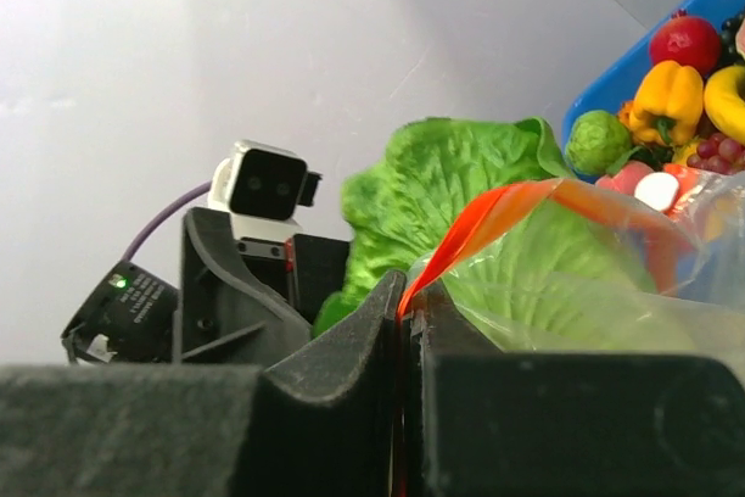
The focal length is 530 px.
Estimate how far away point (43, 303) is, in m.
0.654
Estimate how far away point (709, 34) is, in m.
0.573
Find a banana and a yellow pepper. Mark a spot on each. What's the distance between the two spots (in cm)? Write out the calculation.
Banana: pixel (740, 122), depth ≈ 49.1 cm
Yellow pepper: pixel (665, 115), depth ≈ 54.8 cm
Gap across the image ≈ 5.0 cm
Depth gap = 54.8 - 49.1 = 5.7 cm
Straight-line distance = √(gap across the image² + depth gap²) = √(5.0² + 5.7²) = 7.6 cm
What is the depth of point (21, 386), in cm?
3.3
